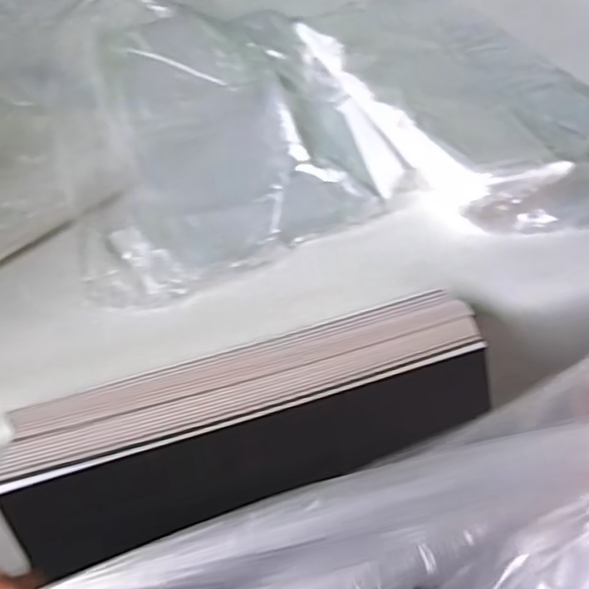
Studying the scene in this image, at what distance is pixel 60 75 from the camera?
552 mm

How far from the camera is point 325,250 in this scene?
42.9 centimetres

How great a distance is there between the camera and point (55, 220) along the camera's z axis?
46.5 centimetres

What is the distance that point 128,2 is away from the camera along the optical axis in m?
0.635

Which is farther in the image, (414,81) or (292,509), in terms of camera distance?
(414,81)

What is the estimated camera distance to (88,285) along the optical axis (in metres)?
0.429

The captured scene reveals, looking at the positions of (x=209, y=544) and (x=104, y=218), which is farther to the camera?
(x=104, y=218)

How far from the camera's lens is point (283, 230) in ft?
1.462

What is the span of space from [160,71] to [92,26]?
0.099 m

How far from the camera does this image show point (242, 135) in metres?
0.511

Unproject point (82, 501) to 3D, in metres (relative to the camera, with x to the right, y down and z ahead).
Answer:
(-0.157, 0.153, 0.481)

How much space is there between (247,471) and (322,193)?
0.245 m

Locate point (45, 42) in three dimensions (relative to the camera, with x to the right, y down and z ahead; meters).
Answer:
(-0.230, -0.234, 0.586)

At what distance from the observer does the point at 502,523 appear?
27.7 cm

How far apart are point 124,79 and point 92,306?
238 millimetres

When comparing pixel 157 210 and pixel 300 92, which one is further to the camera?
pixel 300 92

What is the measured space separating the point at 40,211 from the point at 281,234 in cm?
17.8

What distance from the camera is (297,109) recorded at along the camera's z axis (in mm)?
530

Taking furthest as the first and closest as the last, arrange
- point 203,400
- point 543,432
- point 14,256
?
point 14,256
point 203,400
point 543,432

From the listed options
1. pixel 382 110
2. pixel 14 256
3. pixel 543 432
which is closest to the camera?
pixel 543 432

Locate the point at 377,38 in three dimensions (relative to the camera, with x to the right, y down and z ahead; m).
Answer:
(0.080, -0.245, 0.599)

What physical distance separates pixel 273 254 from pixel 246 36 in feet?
0.936

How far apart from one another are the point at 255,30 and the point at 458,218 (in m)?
0.319
